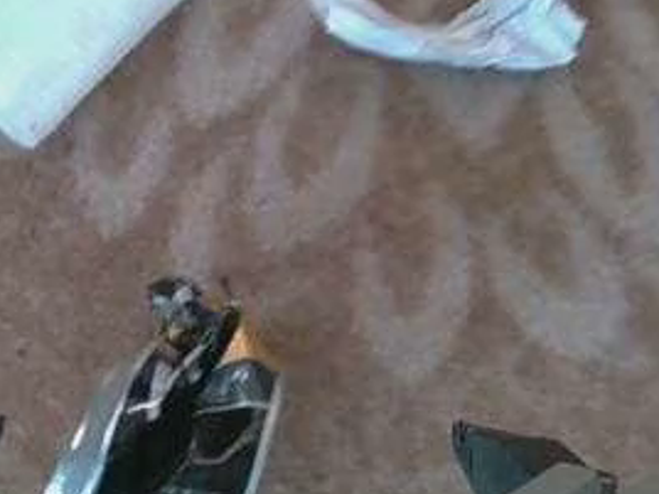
Q1. What distance is point (13,229) from the camera at (inches)? No need to be exact. Write numbers in words.
A1. Eleven inches

Q2. Does the gap between the lens and the small crumpled white scrap at (520,30) exceed 7 inches?
A2. Yep

Q3. Guess how far point (170,156) is from the lens. In inches, please. No need to be exact. Write numbers in words.
A3. Eleven inches

Q4. Point (6,387) — depth (inches)? No need to be exact. Write numbers in words.
A4. Eleven inches

Q5. What is the depth value of point (288,342) (inches)? No need to be exact. Write numbers in words.
A5. Eleven inches

Q6. i need the depth for point (276,261)
In inches, please. No need to be exact. Write numbers in words.
A6. Eleven inches

Q7. Tell me the distance from the viewpoint to point (284,342). In inches, please. No need to be exact. Write numbers in words.
A7. Eleven inches

